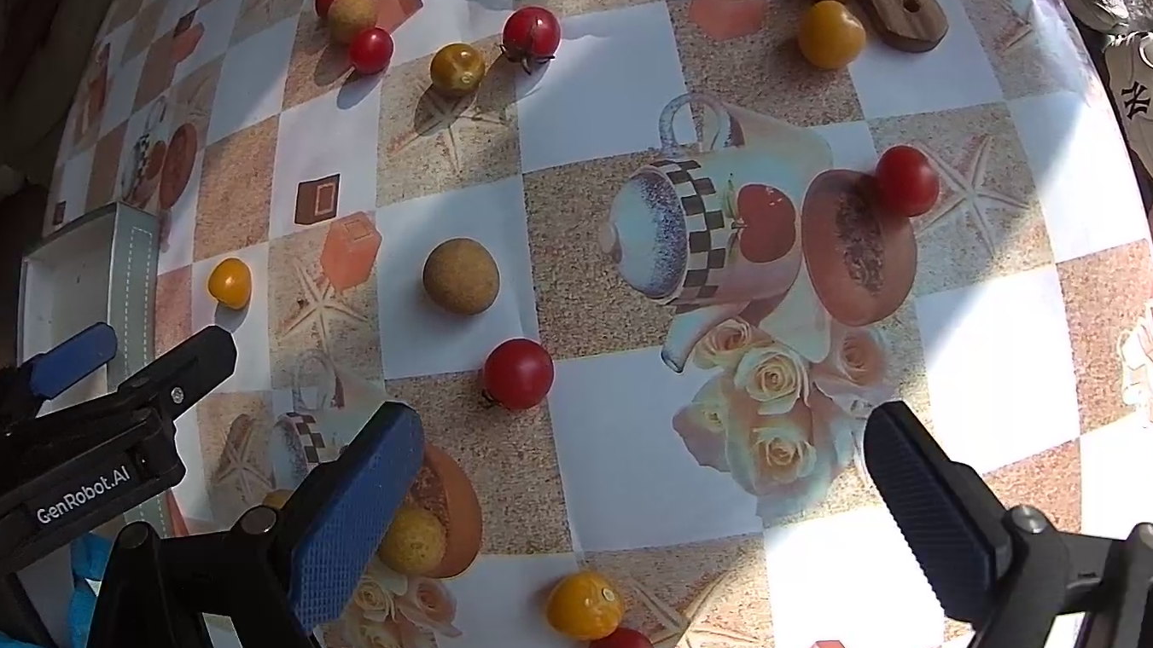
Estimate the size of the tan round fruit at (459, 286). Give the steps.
Actual size ≈ 2.4 cm
Edge pixels: (455, 313), (467, 239)
Size in pixels = √((467 - 455)² + (313 - 239)²) = 75 px
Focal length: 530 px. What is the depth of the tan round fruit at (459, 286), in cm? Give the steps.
Distance from the camera = focal length × actual size / size in pixels = 530 × 2.4 / 75 = 17.0 cm
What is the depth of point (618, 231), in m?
0.175
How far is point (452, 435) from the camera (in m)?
0.167
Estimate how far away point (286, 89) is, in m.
0.209
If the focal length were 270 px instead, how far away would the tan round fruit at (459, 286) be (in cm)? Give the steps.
Distance from the camera = focal length × actual size / size in pixels = 270 × 2.4 / 75 = 8.6 cm
